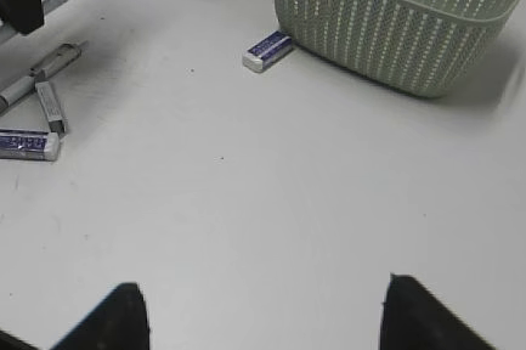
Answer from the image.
Left/right offset of the pens at (13, 94) with respect to the end effector? No need to be exact.
0.19 meters left
Ignoring left-right and up-down, how far ahead of the fingers along the gripper's axis is the pens at (13, 94)? No need to be exact.
0.36 meters
The basket at (401, 6) — depth? No need to be exact.
0.45 meters
How much left-right adjustment before the fingers are lined up with the basket at (401, 6)? No need to be exact.
0.11 meters right
